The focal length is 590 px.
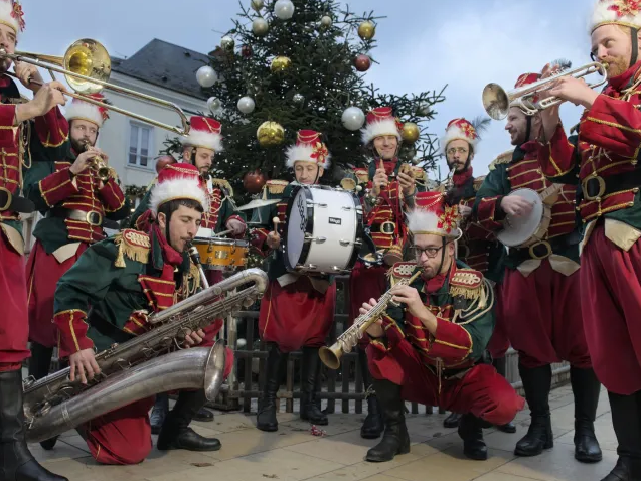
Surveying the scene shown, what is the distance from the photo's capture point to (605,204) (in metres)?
2.96

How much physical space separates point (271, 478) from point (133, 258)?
4.99 feet

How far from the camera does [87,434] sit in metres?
3.48

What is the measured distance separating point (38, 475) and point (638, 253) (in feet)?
10.2

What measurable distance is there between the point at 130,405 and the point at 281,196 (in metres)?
2.33

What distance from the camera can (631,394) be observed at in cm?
294

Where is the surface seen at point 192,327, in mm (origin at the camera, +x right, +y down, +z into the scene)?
(-788, 536, 3603)

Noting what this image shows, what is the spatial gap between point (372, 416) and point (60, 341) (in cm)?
235

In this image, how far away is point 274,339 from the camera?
15.7 ft

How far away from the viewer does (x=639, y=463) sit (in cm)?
293

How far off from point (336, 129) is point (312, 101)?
0.61 m

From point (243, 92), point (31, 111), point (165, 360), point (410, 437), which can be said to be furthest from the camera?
point (243, 92)

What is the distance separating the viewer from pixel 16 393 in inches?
119

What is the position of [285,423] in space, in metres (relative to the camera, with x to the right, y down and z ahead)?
(-0.29, 1.50, 4.82)

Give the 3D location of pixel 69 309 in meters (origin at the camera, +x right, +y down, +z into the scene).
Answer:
(-1.40, 0.39, 3.26)

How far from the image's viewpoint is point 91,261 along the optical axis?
3435mm

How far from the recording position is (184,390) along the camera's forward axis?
385 cm

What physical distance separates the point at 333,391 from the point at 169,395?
56.6 inches

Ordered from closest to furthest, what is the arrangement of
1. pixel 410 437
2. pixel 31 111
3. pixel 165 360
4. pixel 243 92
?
pixel 31 111 → pixel 165 360 → pixel 410 437 → pixel 243 92

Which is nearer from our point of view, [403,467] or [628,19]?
[628,19]

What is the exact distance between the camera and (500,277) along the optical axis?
4.65m

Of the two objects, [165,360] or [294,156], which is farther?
[294,156]

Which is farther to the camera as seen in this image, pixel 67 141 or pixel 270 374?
pixel 270 374
